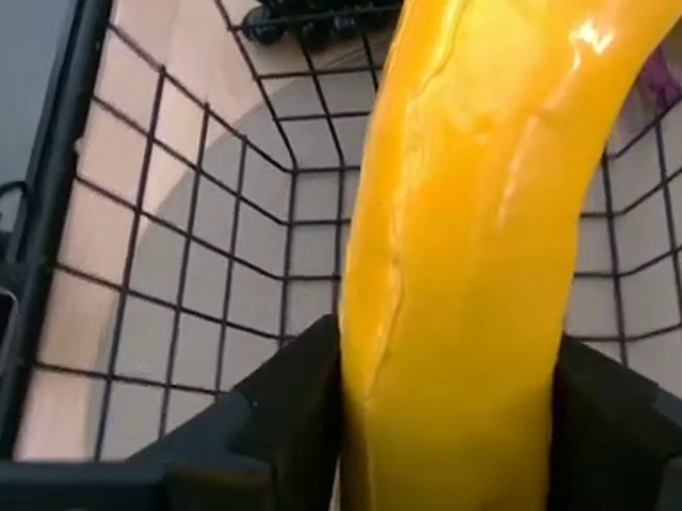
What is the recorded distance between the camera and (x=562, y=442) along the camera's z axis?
80 millimetres

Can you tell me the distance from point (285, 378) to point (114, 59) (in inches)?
13.21

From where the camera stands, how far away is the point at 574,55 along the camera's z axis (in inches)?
2.82

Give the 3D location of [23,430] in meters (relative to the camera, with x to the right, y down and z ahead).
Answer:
(-0.155, 0.086, 0.292)

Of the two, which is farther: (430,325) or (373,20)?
(373,20)

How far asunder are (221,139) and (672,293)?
0.233 meters

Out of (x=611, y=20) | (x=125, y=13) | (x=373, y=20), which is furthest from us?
(x=125, y=13)

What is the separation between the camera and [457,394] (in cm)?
7.8

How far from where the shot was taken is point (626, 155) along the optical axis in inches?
10.33

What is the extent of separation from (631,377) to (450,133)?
0.041m

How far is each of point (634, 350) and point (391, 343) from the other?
19.8cm

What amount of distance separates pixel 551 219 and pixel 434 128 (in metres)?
0.020

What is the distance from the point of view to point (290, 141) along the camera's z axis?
0.305 m

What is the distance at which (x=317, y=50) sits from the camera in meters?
0.318

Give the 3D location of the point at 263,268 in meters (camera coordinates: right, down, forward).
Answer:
(-0.036, 0.006, 0.277)

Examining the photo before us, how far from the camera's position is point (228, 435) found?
6.6 centimetres

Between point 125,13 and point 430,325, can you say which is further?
point 125,13

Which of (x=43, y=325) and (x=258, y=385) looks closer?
(x=258, y=385)

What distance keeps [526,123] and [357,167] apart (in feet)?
0.719

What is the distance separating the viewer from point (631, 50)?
73mm

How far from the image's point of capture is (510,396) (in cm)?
7.9

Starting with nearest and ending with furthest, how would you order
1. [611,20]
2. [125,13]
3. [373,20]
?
[611,20], [373,20], [125,13]

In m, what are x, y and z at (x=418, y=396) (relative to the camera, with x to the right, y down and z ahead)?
(0.011, 0.019, 0.079)
